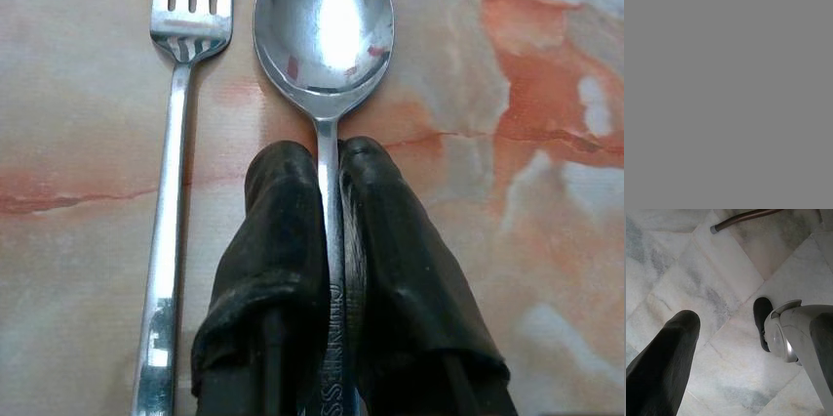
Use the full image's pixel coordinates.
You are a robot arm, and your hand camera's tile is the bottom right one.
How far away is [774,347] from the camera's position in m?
0.316

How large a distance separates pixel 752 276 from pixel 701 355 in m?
0.327

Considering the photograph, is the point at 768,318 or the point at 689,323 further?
the point at 768,318

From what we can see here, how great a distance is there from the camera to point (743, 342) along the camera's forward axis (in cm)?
61.9

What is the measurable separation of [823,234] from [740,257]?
0.289 m

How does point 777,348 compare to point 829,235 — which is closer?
point 777,348

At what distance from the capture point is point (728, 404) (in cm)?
64.2

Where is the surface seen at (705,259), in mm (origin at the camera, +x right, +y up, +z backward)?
(-83, 182, -608)

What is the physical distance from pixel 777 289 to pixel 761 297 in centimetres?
6.3

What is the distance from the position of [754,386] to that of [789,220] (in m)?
0.589

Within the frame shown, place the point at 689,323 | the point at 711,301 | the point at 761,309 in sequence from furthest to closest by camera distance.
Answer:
the point at 711,301 → the point at 761,309 → the point at 689,323

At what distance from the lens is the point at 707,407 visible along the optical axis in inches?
25.61

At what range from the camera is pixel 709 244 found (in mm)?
604

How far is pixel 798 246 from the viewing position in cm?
57.6

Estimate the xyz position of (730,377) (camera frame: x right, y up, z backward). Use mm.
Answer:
(3, -235, -634)

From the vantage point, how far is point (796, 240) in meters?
0.575

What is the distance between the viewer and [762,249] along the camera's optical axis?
0.587m
